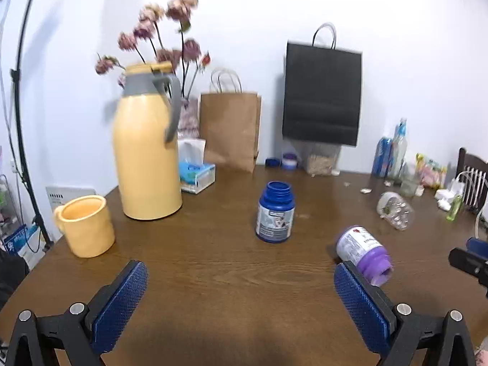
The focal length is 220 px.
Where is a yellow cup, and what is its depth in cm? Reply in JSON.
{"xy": [83, 219], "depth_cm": 28.0}
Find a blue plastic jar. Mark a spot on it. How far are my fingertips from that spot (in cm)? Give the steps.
Where the fingertips would meet: at (239, 255), depth ≈ 13.1 cm
Blue plastic jar: at (276, 208), depth ≈ 35.9 cm
Ahead = object depth - fingertip depth = 35.9 - 13.1 = 22.8 cm
Right of the fingertips ≈ 6.0 cm
Down from the fingertips ≈ -1.7 cm
Straight-line distance = √(ahead² + right² + down²) = √(22.8² + 6.0² + (-1.7)²) = 23.6 cm
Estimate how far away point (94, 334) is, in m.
0.053
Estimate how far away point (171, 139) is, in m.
0.380
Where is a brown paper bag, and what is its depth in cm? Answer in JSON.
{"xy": [228, 115], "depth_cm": 69.8}
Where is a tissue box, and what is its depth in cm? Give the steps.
Position in the image: (196, 179)
Edge pixels: (195, 193), (197, 165)
Size in the image = √((197 - 195)² + (193 - 165)²) = 28 px
Physical size ≈ 7.4 cm
Depth = focal length · physical size / size in the image = 220 · 7.4 / 28 = 58.1 cm
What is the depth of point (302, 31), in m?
0.601
